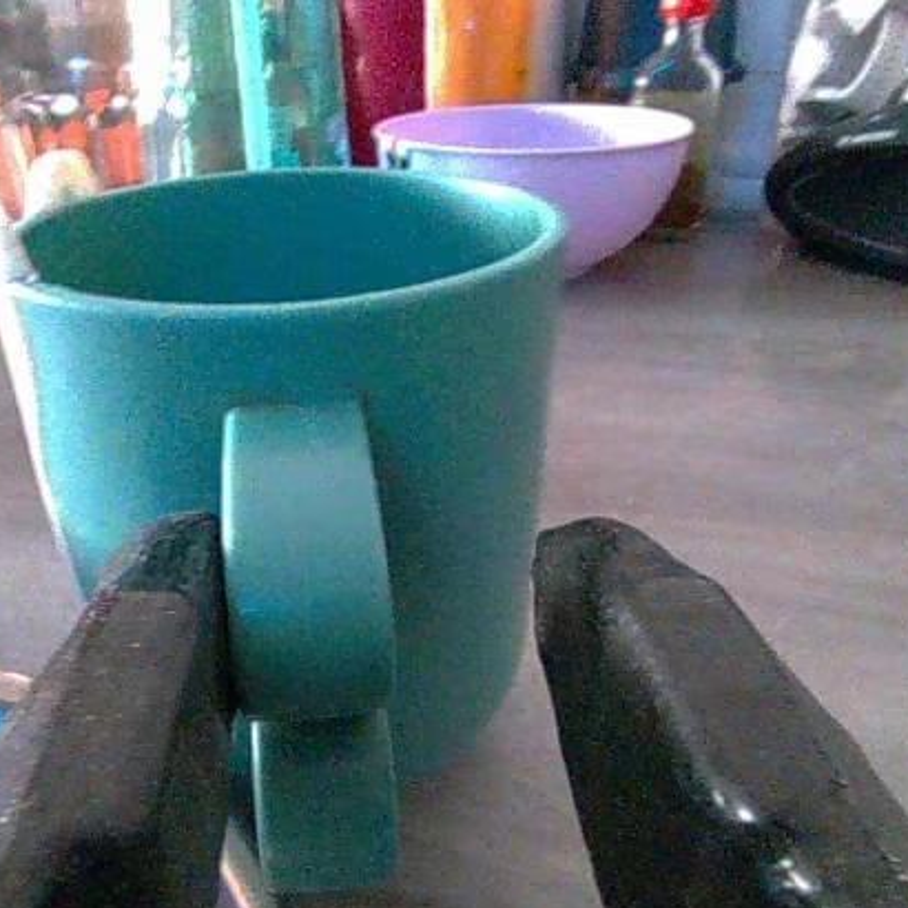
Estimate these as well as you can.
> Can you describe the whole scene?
A teal mug stands in the foreground on a greyish surface, with two dark gripper fingers reaching toward it. Behind it are a light purple bowl, a clear bottle with a red cap and a black rounded object on the right. Colourful upright items line the back on the left.
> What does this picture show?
A robot gripper's two dark fingers are positioned around the handle side of a teal mug on a countertop, with a bowl and bottles behind it.
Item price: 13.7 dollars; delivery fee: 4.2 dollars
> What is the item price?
The item price is 13.7 dollars.
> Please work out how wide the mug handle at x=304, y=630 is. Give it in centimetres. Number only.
1.6
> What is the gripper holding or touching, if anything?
Its left finger appears to be touching the handle of the teal mug.
